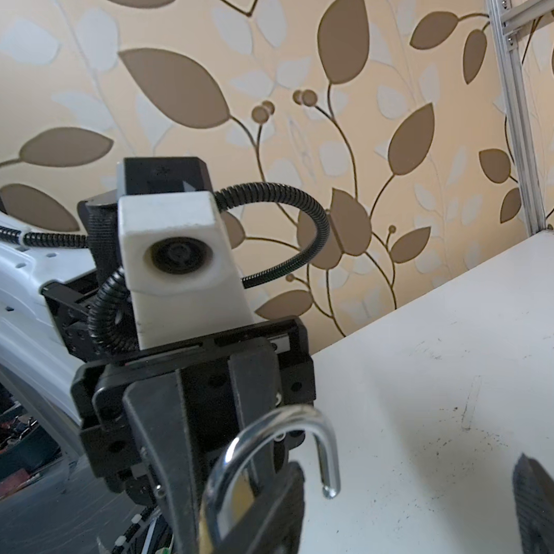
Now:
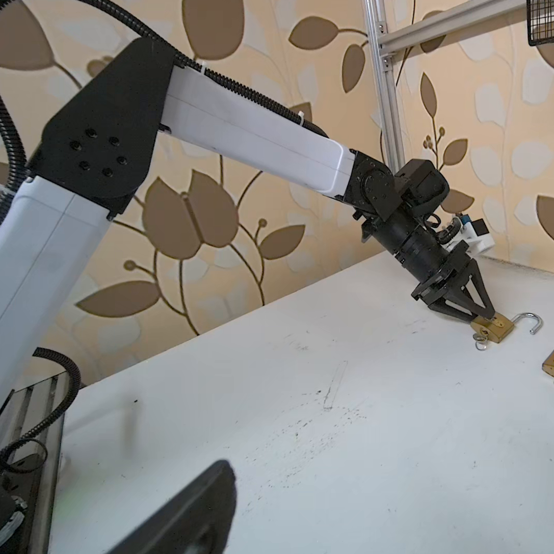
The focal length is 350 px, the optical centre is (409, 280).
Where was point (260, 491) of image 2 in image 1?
[407, 510]
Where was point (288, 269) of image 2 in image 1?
[416, 271]
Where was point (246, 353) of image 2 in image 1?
[384, 359]
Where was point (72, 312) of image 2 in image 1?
[252, 318]
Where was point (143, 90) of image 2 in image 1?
moved
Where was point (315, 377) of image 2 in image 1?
[450, 391]
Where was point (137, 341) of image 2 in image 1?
hidden
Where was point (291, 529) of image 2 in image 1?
out of view
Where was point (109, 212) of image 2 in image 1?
moved
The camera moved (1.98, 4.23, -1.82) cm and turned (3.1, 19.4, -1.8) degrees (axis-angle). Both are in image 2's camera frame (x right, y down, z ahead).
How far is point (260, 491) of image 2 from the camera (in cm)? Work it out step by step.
Same point in image 1: (407, 510)
Lens distortion: small, but non-square pixels can throw off triangulation
Depth ≈ 33.6 cm
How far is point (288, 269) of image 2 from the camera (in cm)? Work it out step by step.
Same point in image 1: (416, 271)
Lens distortion: small
Without the rotation = (416, 271) rotated by (-3.1, -19.4, 1.8) degrees = (294, 288)
Parallax in y = 288 - 269 = 19 px
Pixels from centre = 288 - 280 = 8 px
Depth = (focal length × move down - pixels from centre × move ahead) / parallax = (350 × 4.23 - 8 × (-1.82)) / 19 = (1480.5 - (-14.56)) / 19 = 1495.06 / 19 = 78.7 cm
